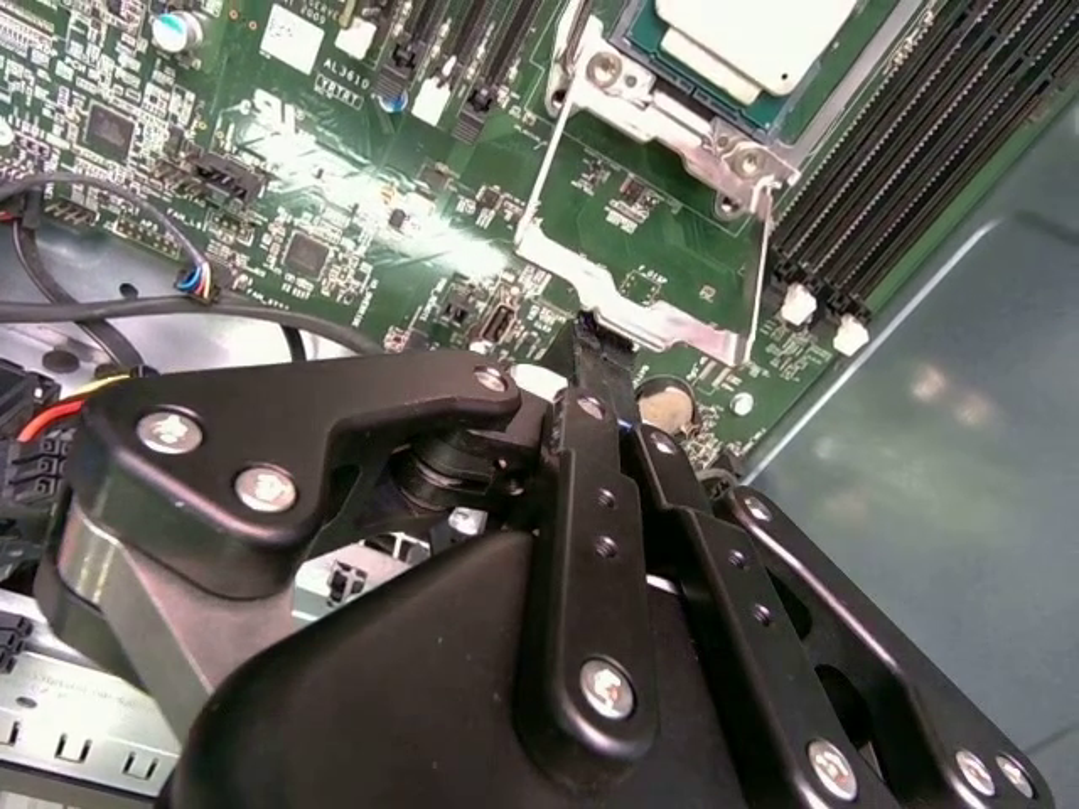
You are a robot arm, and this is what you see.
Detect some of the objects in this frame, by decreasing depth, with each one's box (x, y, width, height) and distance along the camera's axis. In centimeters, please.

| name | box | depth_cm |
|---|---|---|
| black square chip | [283, 231, 47, 47] | 19.7 |
| green circuit board | [0, 0, 835, 465] | 19.2 |
| black square chip | [418, 165, 32, 31] | 18.5 |
| black square chip | [83, 104, 54, 58] | 17.8 |
| black memory slot | [797, 0, 248, 285] | 17.7 |
| black memory slot | [824, 5, 243, 283] | 17.4 |
| black memory slot | [850, 22, 229, 276] | 17.3 |
| black expansion slot | [772, 0, 307, 319] | 17.1 |
| black memory slot | [774, 0, 222, 254] | 16.8 |
| black expansion slot | [374, 0, 76, 99] | 16.2 |
| black expansion slot | [454, 0, 89, 143] | 16.1 |
| silver capacitor | [152, 12, 52, 44] | 15.8 |

